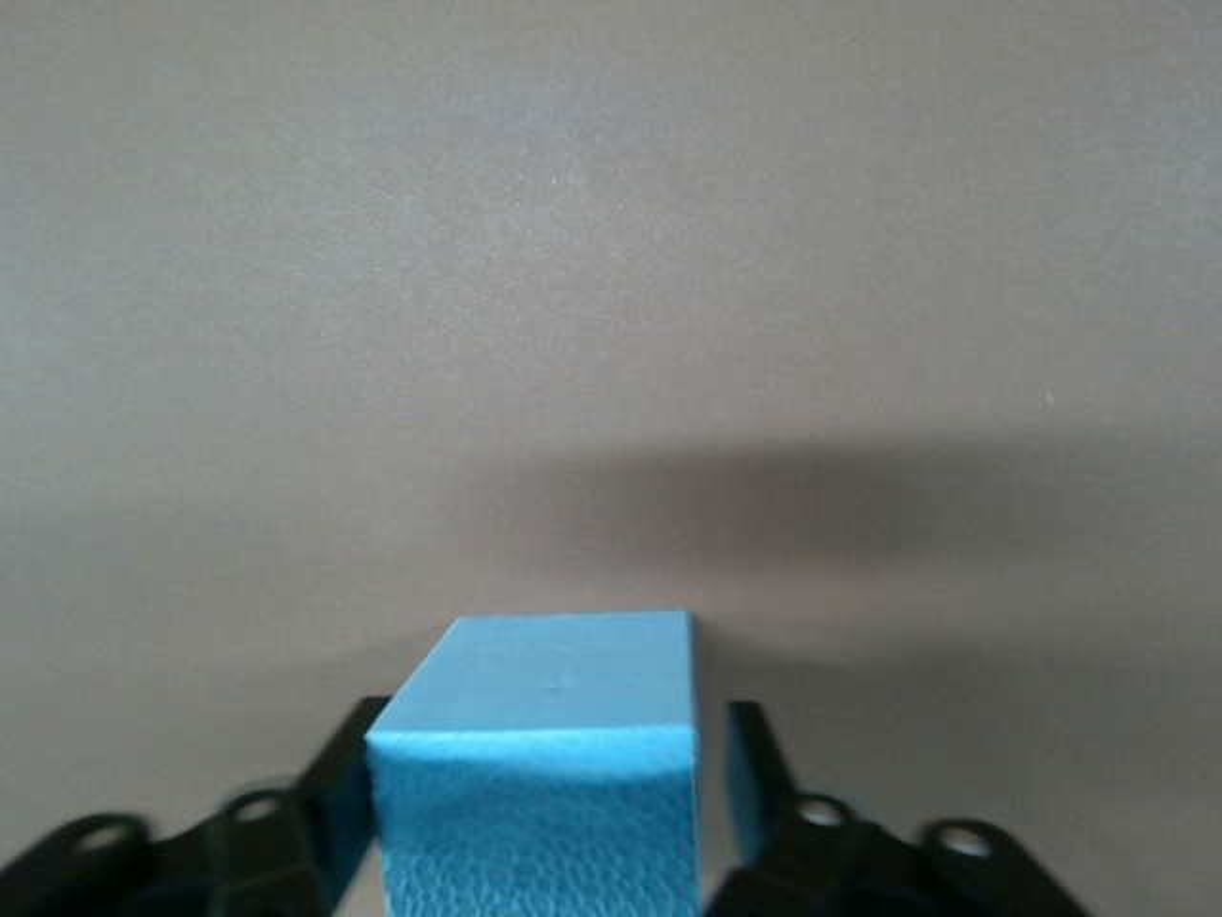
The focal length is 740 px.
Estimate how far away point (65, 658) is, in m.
0.20
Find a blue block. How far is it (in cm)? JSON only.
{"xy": [531, 755], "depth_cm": 12.8}
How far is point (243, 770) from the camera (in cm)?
19.9
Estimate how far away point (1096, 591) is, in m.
0.18
